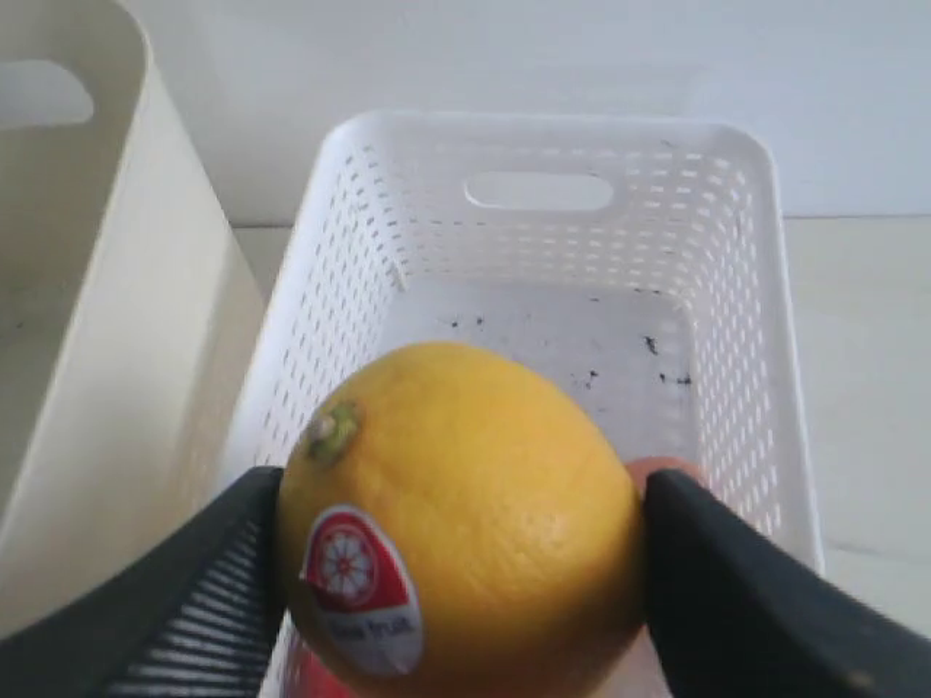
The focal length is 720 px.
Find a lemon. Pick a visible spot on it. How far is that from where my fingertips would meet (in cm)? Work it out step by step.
Where the fingertips would meet: at (471, 522), depth: about 12.0 cm
Lemon: at (480, 436), depth: about 9.6 cm
Forward = object depth - fingertip depth = 9.6 - 12.0 = -2.4 cm
Right of the fingertips: about 0.1 cm
Down from the fingertips: about -1.8 cm
Total distance = sqrt(forward^2 + right^2 + down^2) = sqrt((-2.4)^2 + 0.1^2 + (-1.8)^2) = 3.0 cm
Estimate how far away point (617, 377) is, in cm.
27.8
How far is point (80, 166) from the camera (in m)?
0.268
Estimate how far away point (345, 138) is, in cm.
24.5
